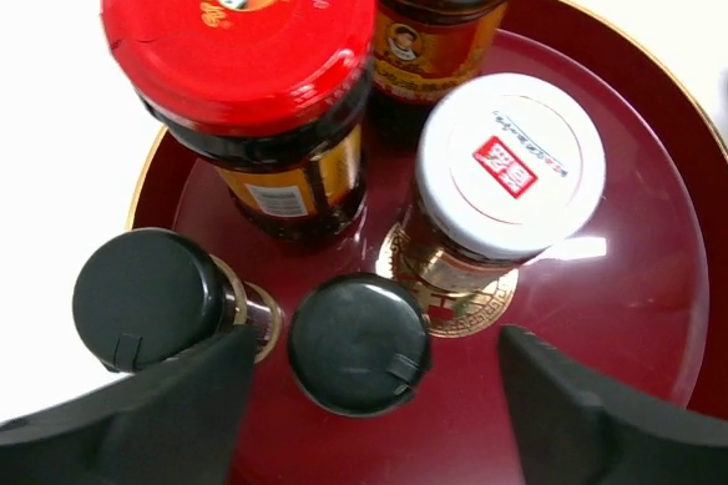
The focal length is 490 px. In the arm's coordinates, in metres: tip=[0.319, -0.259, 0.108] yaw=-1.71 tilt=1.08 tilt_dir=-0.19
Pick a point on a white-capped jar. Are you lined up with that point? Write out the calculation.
White-capped jar: pixel (511, 163)
Spot straight below the gripper: (374, 336)
Error right in the image ≈ 0.044 m
Error up in the image ≈ 0.055 m
Image right, in the arm's axes = (cos(yaw), sin(yaw)) = (cos(-1.71), sin(-1.71)) = (-0.139, -0.990)
Image up, in the arm's axes = (-sin(yaw), cos(yaw)) = (0.990, -0.139)
Move = error right · image right + error up · image up = 0.044 · (-0.139, -0.990) + 0.055 · (0.990, -0.139) = (0.048, -0.051) m
New position = tip + move = (0.319, -0.259) + (0.048, -0.051) = (0.367, -0.310) m
Length of the move = √(0.048² + (-0.051)²) = 0.070 m
Lined up (within 0.02 m)? 0.070 ≥ 0.02, so no
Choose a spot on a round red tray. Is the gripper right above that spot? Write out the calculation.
Round red tray: pixel (648, 301)
Spot straight below the gripper: (374, 336)
Error right in the image ≈ 0.150 m
Error up in the image ≈ 0.027 m
Image right, in the arm's axes = (cos(yaw), sin(yaw)) = (cos(-1.71), sin(-1.71)) = (-0.139, -0.990)
Image up, in the arm's axes = (-sin(yaw), cos(yaw)) = (0.990, -0.139)
Move = error right · image right + error up · image up = 0.150 · (-0.139, -0.990) + 0.027 · (0.990, -0.139) = (0.006, -0.152) m
New position = tip + move = (0.319, -0.259) + (0.006, -0.152) = (0.325, -0.411) m
Length of the move = √(0.006² + (-0.152)²) = 0.152 m
Lined up (within 0.02 m)? 0.152 ≥ 0.02, so no
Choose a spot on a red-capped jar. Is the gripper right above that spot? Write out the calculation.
Red-capped jar: pixel (237, 51)
Spot straight below the gripper: (374, 336)
Error right in the image ≈ -0.035 m
Error up in the image ≈ 0.063 m
Image right, in the arm's axes = (cos(yaw), sin(yaw)) = (cos(-1.71), sin(-1.71)) = (-0.139, -0.990)
Image up, in the arm's axes = (-sin(yaw), cos(yaw)) = (0.990, -0.139)
Move = error right · image right + error up · image up = -0.035 · (-0.139, -0.990) + 0.063 · (0.990, -0.139) = (0.067, 0.026) m
New position = tip + move = (0.319, -0.259) + (0.067, 0.026) = (0.386, -0.233) m
Length of the move = √(0.067² + 0.026²) = 0.072 m
Lined up (within 0.02 m)? 0.072 ≥ 0.02, so no
